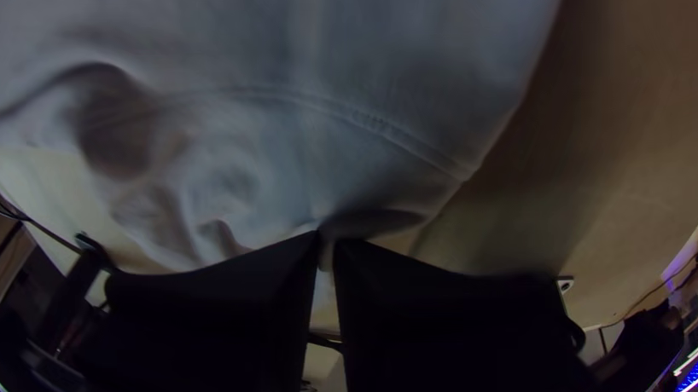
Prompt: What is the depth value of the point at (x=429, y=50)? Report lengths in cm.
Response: 7.4 cm

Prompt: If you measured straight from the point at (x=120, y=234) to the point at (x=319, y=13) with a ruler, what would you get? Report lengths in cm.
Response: 21.2 cm

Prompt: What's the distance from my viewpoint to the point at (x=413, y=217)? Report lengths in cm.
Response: 11.3 cm

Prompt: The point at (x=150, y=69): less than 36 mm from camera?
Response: no

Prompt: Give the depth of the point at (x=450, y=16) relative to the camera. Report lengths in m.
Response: 0.066 m

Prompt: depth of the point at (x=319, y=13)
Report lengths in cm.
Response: 6.9 cm

